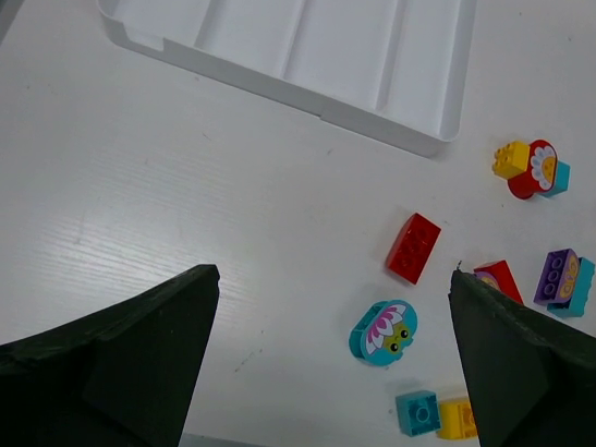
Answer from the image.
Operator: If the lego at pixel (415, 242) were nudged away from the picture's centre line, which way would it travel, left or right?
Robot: right
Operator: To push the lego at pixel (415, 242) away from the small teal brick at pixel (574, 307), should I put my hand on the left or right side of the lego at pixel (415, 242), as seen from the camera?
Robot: right
